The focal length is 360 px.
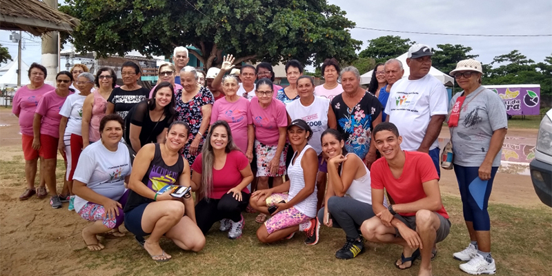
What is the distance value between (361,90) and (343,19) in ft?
41.2

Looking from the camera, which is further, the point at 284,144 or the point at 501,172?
the point at 501,172

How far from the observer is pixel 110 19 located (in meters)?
13.9

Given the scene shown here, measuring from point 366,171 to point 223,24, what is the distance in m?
11.4

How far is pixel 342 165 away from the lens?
352 cm

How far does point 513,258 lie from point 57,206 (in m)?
5.64

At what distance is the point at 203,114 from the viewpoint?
4.38 metres

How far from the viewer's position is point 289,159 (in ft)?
14.8

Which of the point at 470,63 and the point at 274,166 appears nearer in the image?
the point at 470,63

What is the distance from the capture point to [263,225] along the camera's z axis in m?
3.79

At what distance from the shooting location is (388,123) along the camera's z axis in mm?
3111

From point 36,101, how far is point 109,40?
9.94m

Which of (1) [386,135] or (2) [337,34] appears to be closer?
(1) [386,135]

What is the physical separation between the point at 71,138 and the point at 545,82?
3295cm

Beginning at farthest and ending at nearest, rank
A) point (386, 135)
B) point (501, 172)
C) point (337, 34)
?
point (337, 34) → point (501, 172) → point (386, 135)

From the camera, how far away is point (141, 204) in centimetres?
348

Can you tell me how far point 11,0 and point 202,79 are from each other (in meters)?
2.65

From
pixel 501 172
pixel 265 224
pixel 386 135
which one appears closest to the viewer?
pixel 386 135

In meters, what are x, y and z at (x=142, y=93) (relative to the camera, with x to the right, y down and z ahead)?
(-1.66, -0.55, 4.42)

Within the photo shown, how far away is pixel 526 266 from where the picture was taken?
3.35 m

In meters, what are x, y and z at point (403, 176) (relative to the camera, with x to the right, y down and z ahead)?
(1.11, 0.33, 3.10)

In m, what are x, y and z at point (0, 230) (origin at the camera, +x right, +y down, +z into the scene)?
(-3.28, 1.10, 4.24)

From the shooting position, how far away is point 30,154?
5348mm
